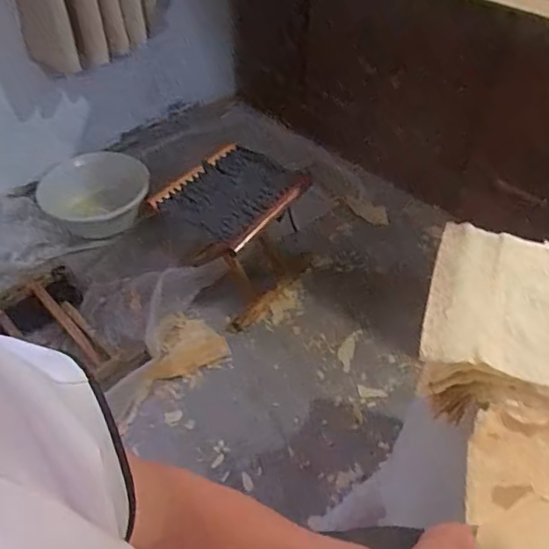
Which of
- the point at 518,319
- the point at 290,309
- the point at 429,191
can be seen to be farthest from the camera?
the point at 429,191

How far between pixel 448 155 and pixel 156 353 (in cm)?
93.5

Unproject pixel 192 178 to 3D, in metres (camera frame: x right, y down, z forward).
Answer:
(-0.198, -0.232, 1.323)

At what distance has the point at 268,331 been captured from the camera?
4.495ft

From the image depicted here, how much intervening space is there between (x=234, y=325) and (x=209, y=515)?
952mm

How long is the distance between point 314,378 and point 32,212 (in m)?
0.923

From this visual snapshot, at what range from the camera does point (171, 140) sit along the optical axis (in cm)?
199.0

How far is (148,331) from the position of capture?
1309mm

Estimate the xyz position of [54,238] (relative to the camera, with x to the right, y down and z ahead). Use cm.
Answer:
(-62.6, -10.2, 155.2)

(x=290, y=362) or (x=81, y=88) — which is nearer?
(x=290, y=362)

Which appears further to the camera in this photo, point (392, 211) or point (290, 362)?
point (392, 211)

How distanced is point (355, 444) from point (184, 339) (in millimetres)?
487

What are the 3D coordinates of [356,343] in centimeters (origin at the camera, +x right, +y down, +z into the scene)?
(20.7, 17.3, 135.7)

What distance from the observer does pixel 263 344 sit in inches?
53.03

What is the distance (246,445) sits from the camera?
114.4 cm

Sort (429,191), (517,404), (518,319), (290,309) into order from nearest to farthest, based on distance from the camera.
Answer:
(517,404), (518,319), (290,309), (429,191)

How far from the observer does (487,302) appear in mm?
740

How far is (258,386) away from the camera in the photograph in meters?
1.261

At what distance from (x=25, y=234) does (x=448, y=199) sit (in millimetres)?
1250

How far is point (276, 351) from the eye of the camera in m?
1.337

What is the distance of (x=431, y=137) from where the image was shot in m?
1.402

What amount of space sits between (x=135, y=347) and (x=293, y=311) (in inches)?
16.14

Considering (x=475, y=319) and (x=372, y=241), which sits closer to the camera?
(x=475, y=319)
